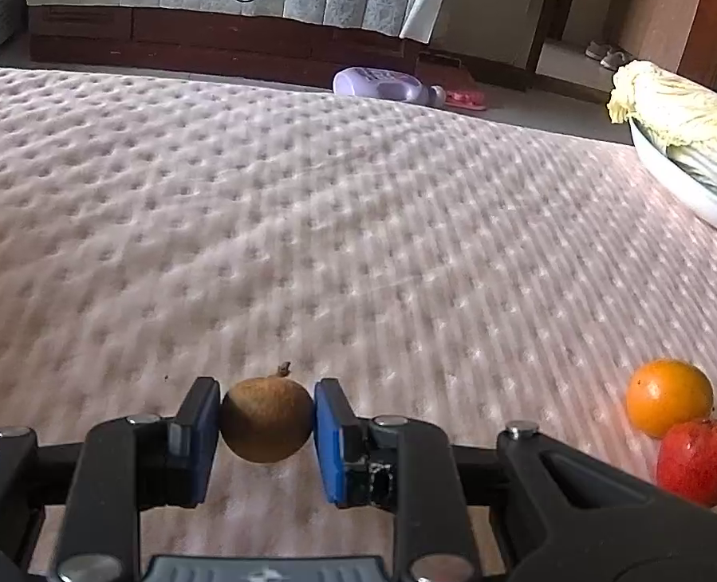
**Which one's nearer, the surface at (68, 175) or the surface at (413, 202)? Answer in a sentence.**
Between the surface at (68, 175) and the surface at (413, 202), the one more in the foreground is the surface at (68, 175).

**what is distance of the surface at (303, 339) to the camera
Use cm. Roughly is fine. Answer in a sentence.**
The photo places the surface at (303, 339) at a depth of 22 cm.

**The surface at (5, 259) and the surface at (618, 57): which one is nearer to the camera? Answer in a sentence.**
The nearer to the camera, of the surface at (5, 259) and the surface at (618, 57), is the surface at (5, 259).

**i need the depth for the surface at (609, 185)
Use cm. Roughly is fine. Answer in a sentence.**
The camera sees the surface at (609, 185) at a depth of 39 cm.

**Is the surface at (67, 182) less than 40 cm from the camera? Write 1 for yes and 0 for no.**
1

